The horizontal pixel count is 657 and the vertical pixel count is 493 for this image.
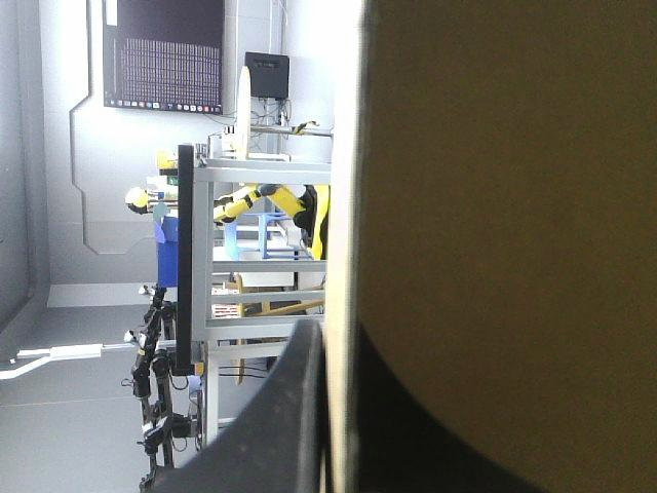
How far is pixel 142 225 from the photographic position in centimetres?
506.3

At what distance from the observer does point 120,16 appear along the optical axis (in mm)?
4654

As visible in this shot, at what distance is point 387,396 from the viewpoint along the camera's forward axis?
0.269ft

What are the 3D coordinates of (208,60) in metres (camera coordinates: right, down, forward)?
(-1.117, -1.556, 4.927)

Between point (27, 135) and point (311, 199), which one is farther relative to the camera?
point (27, 135)

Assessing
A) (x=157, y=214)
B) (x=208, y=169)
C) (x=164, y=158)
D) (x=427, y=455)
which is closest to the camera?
(x=427, y=455)

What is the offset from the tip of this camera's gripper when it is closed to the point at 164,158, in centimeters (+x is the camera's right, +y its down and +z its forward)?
(-81.2, -34.8, 246.5)

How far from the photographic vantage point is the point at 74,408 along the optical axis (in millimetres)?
3856

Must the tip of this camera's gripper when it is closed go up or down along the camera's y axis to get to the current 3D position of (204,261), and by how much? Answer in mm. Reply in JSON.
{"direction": "down", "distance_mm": 100}

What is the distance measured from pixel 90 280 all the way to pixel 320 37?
3.207m

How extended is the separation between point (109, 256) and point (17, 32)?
7.016 ft

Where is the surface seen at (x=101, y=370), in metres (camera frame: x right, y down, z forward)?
(-1.857, 1.242, 4.258)

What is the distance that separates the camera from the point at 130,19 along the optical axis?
468.1 centimetres

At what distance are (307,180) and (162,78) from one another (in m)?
3.625

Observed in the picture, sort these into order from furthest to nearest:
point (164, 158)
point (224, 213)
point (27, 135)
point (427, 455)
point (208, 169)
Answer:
point (27, 135) > point (224, 213) > point (164, 158) > point (208, 169) > point (427, 455)

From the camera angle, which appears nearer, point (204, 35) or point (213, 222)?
point (213, 222)

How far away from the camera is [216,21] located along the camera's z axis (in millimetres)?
4883

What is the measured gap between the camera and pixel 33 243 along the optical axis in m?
4.832

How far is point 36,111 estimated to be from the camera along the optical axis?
15.100 feet

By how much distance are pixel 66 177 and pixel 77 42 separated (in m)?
1.224

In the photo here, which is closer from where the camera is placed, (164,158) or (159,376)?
(159,376)

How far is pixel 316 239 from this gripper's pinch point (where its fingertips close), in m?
2.916

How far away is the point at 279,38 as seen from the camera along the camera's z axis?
510.3 centimetres

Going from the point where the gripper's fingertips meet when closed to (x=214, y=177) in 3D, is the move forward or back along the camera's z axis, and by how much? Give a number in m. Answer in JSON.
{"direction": "forward", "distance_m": 1.540}

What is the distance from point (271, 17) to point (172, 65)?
1.074 meters

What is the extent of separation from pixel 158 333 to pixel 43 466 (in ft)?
7.371

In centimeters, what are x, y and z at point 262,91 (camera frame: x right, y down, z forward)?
(-61.4, -127.4, 501.0)
